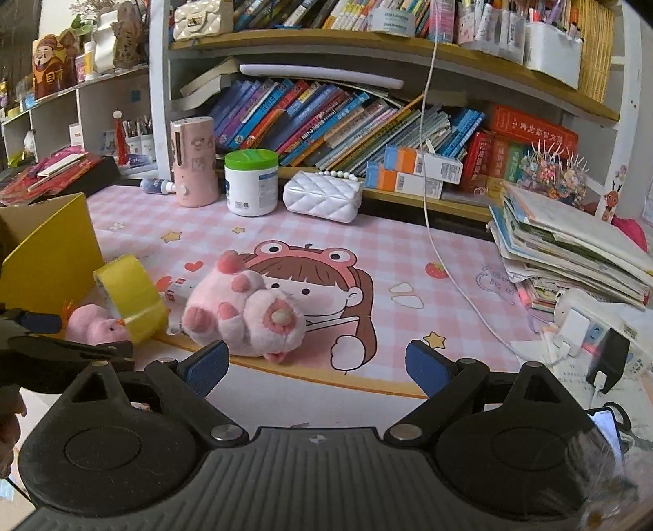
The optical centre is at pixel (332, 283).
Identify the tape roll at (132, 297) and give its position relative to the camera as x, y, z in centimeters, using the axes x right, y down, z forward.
-15.8, 2.2, 22.9

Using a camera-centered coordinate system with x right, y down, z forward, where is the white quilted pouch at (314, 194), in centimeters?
-0.3, -12.1, 47.0

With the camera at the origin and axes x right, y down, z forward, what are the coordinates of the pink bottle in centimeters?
-20.9, -21.5, 46.3

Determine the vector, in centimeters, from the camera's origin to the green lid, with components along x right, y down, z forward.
-10.8, -17.9, 45.6

